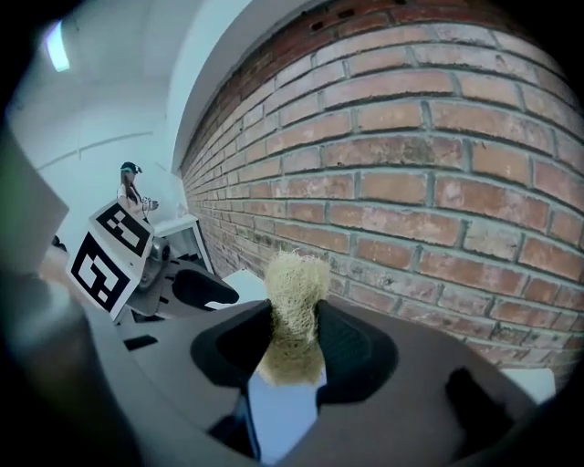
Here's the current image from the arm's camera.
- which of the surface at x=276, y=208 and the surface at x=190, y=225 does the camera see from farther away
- The surface at x=190, y=225, by depth.
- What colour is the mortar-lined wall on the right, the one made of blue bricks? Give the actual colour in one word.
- Red
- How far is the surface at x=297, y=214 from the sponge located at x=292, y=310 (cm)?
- ~27.4 centimetres
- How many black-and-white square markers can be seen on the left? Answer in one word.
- Two
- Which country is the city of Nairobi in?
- Nairobi is in Kenya.
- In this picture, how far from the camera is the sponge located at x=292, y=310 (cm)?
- About 9.6 centimetres.
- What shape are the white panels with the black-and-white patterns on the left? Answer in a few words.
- Roughly square
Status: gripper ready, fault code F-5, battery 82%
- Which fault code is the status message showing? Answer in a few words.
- Fault code F-5
